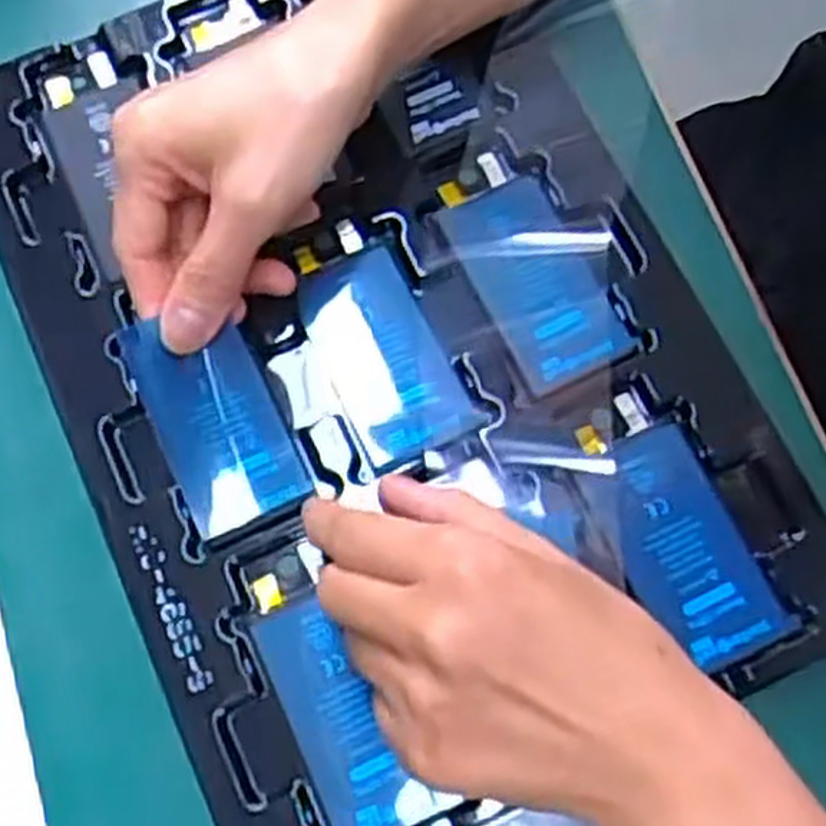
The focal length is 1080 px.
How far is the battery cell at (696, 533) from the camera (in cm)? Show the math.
Edge pixels: (616, 443), (751, 658)
True size ≈ 8.7 cm
Size in the image = sqrt((751 - 616)^2 + (658 - 443)^2) = 254 px
Distance = focal length * true size / size in the image = 1080 * 8.7 / 254 = 37.0 cm
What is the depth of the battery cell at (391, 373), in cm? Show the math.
Edge pixels: (332, 266), (434, 449)
True size ≈ 7.9 cm
Size in the image = sqrt((434 - 332)^2 + (449 - 266)^2) = 210 px
Distance = focal length * true size / size in the image = 1080 * 7.9 / 210 = 40.6 cm
